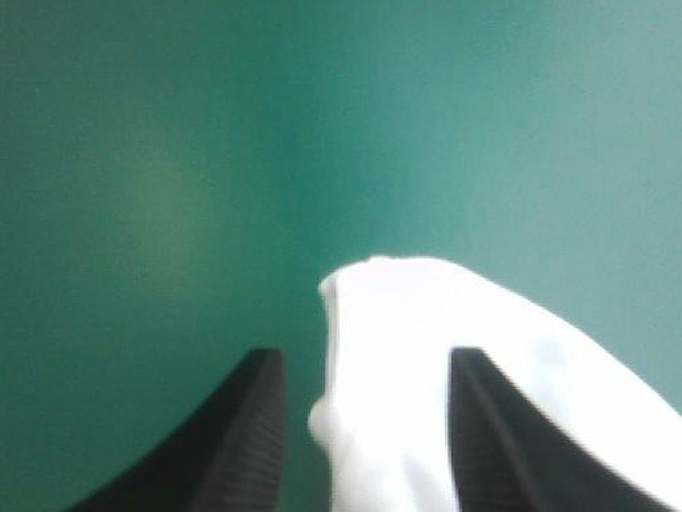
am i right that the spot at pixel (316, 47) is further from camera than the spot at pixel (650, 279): Yep
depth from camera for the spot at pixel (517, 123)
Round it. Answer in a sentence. The camera sees the spot at pixel (517, 123) at a depth of 28 centimetres.
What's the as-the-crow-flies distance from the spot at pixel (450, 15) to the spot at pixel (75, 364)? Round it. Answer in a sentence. Taking depth into account, the spot at pixel (450, 15) and the spot at pixel (75, 364) are 23 centimetres apart.
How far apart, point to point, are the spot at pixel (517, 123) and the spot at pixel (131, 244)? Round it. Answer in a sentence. A string stretched from the spot at pixel (517, 123) to the spot at pixel (131, 244) would measure 18 centimetres.
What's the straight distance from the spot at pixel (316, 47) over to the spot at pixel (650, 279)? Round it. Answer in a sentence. The estimated distance from the spot at pixel (650, 279) to the spot at pixel (316, 47) is 18 centimetres.
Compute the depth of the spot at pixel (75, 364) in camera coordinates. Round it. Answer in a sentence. In this image, the depth of the spot at pixel (75, 364) is roughly 30 centimetres.
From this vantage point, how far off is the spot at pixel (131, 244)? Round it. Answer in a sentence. The photo places the spot at pixel (131, 244) at a depth of 31 centimetres.
